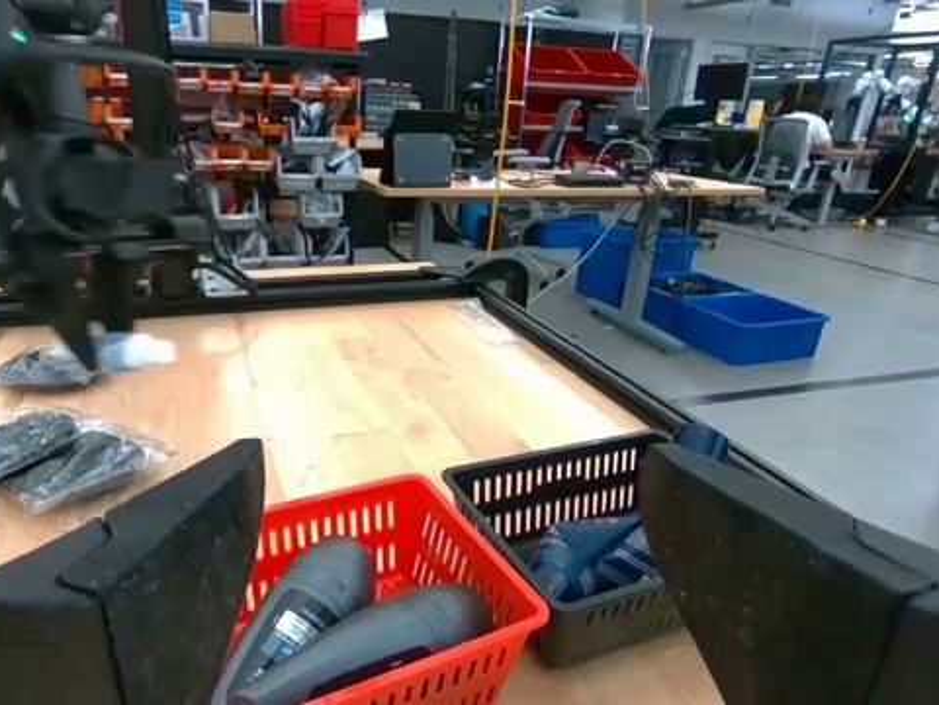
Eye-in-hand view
**Question:** What move in the plane perpendicular to the gripper's axis makes the tool tip face the red basket at (394, 512) head-on?
**Answer:** Left 7mm; down 133mm.

**Question:** tcp to the red basket at (394, 512) along the approach axis, how far
**Answer:** 179mm.

